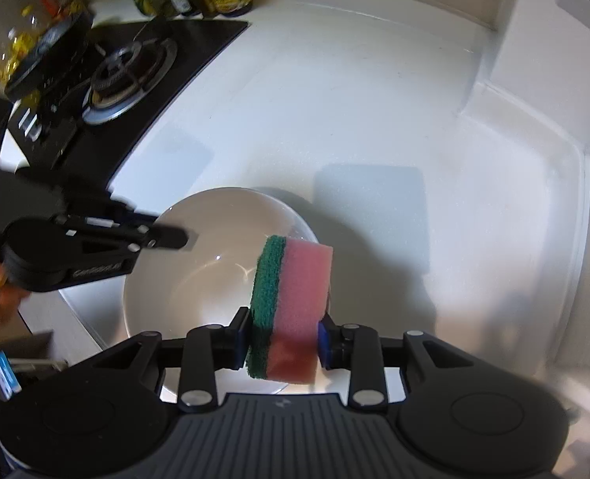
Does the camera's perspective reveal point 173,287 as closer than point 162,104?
Yes

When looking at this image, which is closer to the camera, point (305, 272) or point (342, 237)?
point (305, 272)

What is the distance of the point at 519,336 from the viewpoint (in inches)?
7.80

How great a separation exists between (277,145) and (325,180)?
0.065 meters

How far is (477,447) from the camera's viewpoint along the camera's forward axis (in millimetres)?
36

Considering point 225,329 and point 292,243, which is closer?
point 225,329

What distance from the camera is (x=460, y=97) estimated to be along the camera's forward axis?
0.270 m

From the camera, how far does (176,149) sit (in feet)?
1.032

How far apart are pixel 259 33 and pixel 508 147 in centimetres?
36.7

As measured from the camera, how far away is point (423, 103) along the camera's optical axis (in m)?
0.275

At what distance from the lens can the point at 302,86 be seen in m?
0.308

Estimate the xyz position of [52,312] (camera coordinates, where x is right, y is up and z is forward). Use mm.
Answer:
(-1330, -402, 1162)

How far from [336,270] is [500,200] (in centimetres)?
18.0

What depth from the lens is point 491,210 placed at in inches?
9.21

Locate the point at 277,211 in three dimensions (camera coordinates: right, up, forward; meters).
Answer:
(-0.011, 0.017, 0.185)

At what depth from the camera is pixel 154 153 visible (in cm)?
32.0

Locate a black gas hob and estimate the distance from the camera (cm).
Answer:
[126,76], 33.7 cm

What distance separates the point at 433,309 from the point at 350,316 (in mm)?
73
